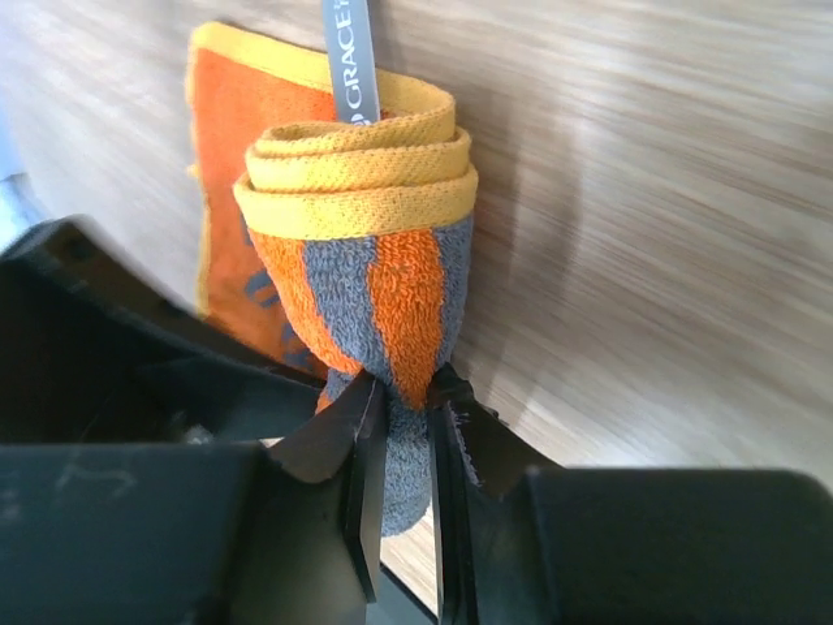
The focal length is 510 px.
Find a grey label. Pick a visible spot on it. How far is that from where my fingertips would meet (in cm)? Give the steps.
Where the fingertips would meet: pixel (408, 373), depth ≈ 14.9 cm
Grey label: pixel (348, 38), depth ≈ 12.3 cm
Ahead = object depth − fingertip depth = 12.3 − 14.9 = -2.6 cm
Right of the fingertips ≈ -1.4 cm
Down from the fingertips ≈ -8.4 cm
Total distance = √(ahead² + right² + down²) = √((-2.6)² + (-1.4)² + (-8.4)²) = 8.9 cm
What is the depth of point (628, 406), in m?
0.127
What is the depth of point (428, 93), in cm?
12.2
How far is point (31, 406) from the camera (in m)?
0.148
